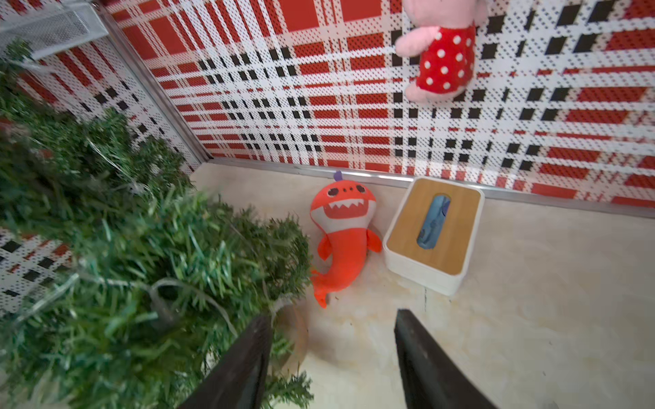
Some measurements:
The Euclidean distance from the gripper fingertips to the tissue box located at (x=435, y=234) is 331 millimeters.
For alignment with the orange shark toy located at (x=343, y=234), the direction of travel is right.
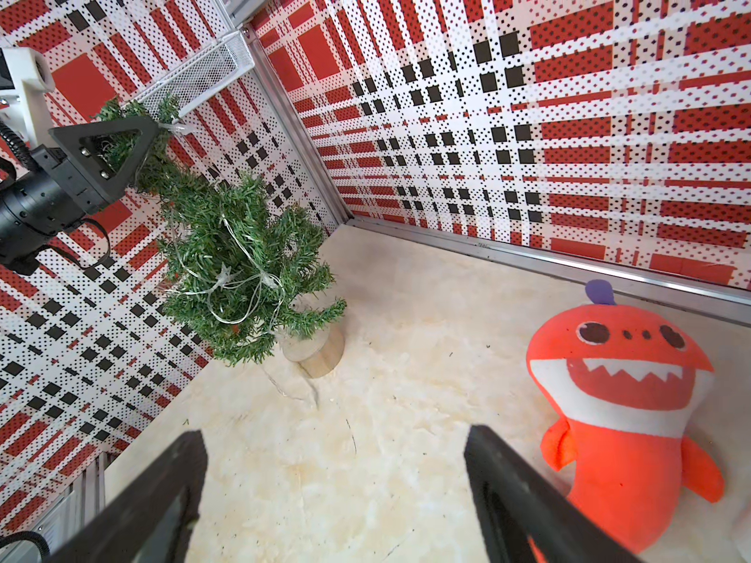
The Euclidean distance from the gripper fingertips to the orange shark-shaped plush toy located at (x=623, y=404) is 282 millimeters.
